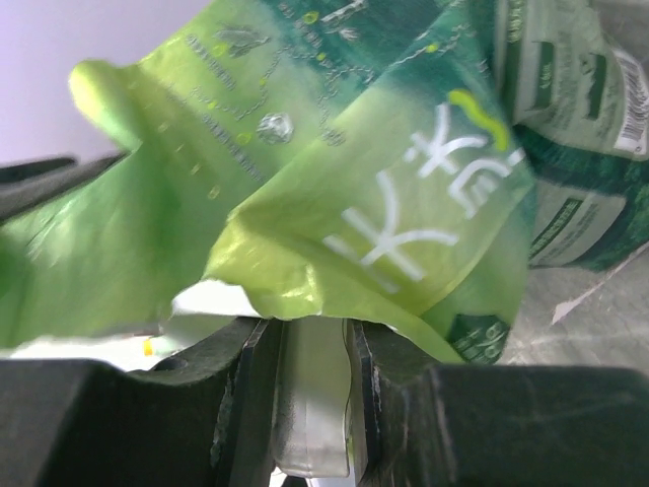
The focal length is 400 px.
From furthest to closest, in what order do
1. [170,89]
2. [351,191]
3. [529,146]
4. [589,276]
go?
[589,276] → [170,89] → [529,146] → [351,191]

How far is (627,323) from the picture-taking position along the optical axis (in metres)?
0.19

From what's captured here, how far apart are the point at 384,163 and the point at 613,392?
0.10 m

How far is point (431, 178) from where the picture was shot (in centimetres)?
12.1

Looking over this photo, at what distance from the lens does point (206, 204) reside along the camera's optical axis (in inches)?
5.98

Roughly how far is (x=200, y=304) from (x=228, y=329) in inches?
0.78

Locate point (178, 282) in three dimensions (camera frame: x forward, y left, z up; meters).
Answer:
(0.136, 0.052, -0.014)

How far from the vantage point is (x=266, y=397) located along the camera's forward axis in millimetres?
95

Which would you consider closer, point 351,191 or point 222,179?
point 351,191

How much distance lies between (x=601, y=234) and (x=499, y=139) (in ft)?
0.24

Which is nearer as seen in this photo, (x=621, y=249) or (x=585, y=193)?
(x=585, y=193)

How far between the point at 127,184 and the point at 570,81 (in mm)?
152

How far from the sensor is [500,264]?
127 millimetres

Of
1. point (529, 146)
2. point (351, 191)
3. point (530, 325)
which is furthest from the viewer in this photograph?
point (530, 325)

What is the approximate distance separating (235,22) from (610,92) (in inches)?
5.77

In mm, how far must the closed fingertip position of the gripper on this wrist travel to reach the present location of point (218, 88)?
92

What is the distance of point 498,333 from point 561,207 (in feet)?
0.20

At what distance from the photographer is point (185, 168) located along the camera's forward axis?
6.02 inches

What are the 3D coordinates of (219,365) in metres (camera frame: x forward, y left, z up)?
(0.072, 0.021, -0.023)

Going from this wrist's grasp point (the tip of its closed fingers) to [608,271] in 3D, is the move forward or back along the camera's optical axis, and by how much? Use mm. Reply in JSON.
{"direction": "forward", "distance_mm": 45}

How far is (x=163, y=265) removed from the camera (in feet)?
0.44

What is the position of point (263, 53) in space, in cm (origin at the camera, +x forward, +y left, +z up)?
(16.3, 2.8, 7.7)

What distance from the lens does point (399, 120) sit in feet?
0.40

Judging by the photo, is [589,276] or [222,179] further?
[589,276]

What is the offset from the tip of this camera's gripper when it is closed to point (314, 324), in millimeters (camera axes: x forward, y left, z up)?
(-24, 0, -7)

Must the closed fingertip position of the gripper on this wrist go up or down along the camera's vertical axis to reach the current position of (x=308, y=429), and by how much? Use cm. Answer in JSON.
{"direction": "down", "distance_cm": 3.3}

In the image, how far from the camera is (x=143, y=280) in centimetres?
12.7
